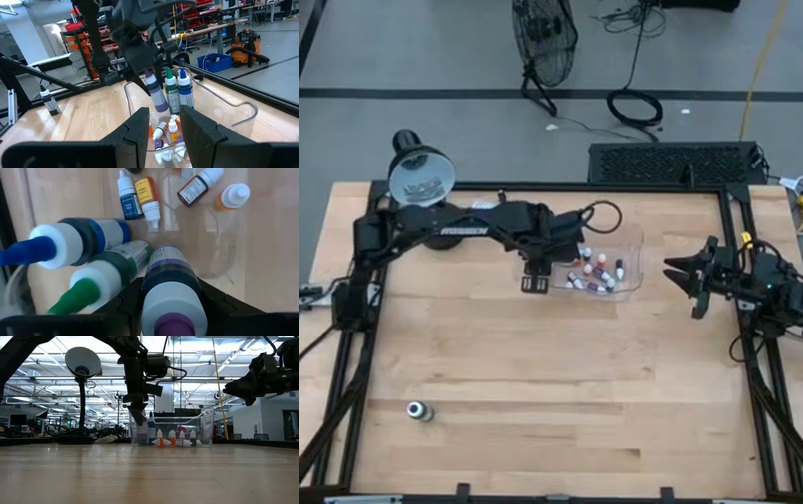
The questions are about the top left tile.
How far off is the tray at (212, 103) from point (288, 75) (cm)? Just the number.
237.8
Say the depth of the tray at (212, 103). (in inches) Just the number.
15.3
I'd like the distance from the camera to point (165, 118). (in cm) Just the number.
37.6
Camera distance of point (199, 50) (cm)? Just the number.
357.7
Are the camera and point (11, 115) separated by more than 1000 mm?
No.
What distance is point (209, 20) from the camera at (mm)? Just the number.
3408
